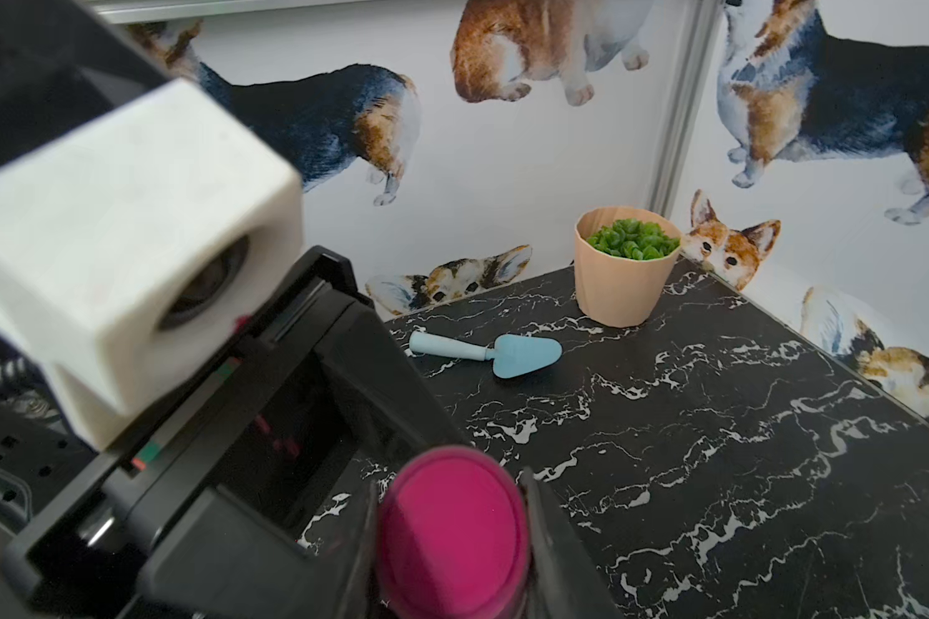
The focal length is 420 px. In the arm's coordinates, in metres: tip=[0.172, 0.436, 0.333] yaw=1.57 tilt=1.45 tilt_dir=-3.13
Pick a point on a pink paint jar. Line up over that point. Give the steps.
Pink paint jar: at (451, 566)
Going straight down, the gripper lands at: (459, 503)
Gap right in the picture ≈ -0.001 m
Gap up in the picture ≈ -0.018 m
Picture right, in the arm's axes = (cos(yaw), sin(yaw)) = (cos(1.57), sin(1.57)) = (0.001, 1.000)
Picture up, in the arm's axes = (-sin(yaw), cos(yaw)) = (-1.000, 0.001)
Move = gap right × picture right + gap up × picture up = -0.001 × (0.001, 1.000) + (-0.018) × (-1.000, 0.001) = (0.018, -0.001) m
Goal = tip + move = (0.172, 0.436) + (0.018, -0.001) = (0.190, 0.435) m
Length of the move = √(0.018² + (-0.001)²) = 0.018 m
Lined up already (within 0.02 m)? 0.018 < 0.02, so yes
